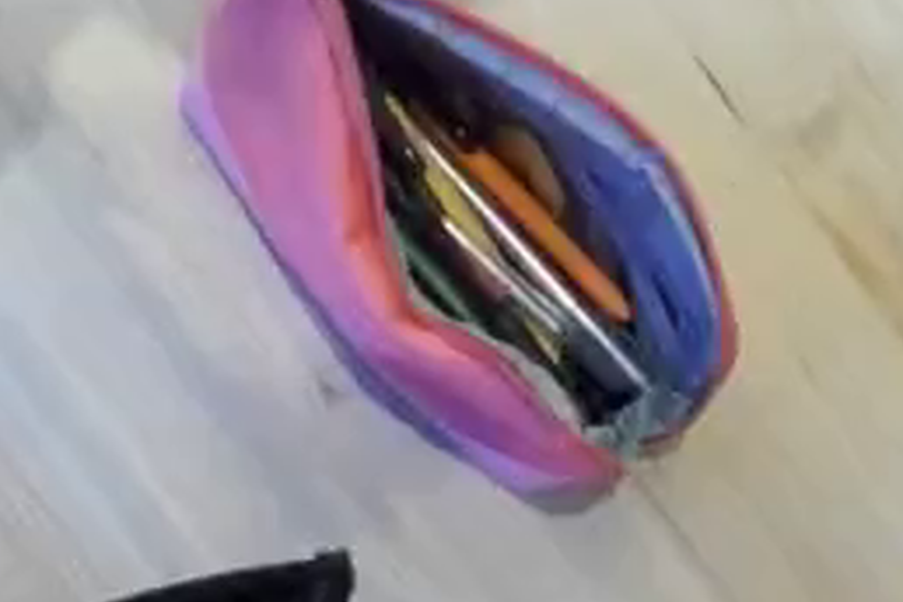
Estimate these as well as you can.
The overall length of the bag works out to 21.8 cm.
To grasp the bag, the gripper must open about 11.6 cm.
